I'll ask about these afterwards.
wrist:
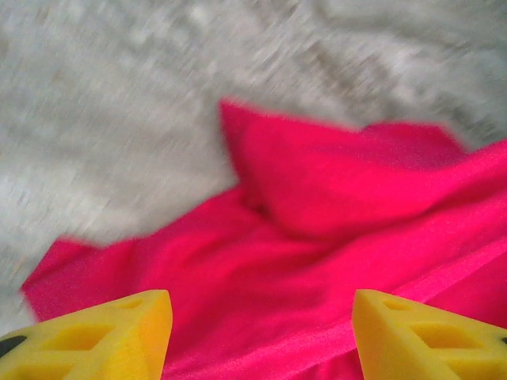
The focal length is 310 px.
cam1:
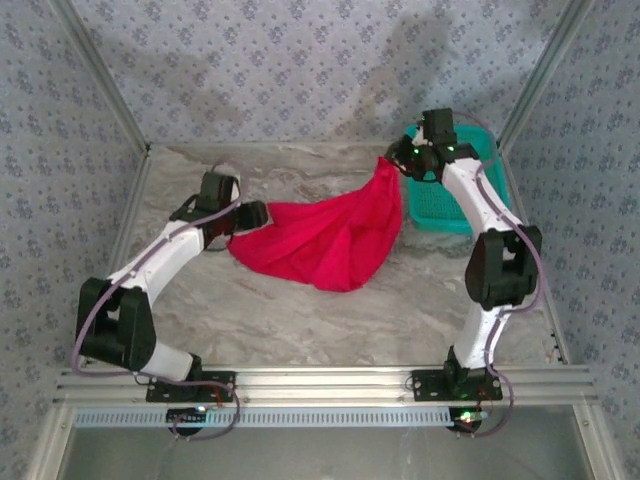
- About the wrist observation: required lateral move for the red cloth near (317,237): right
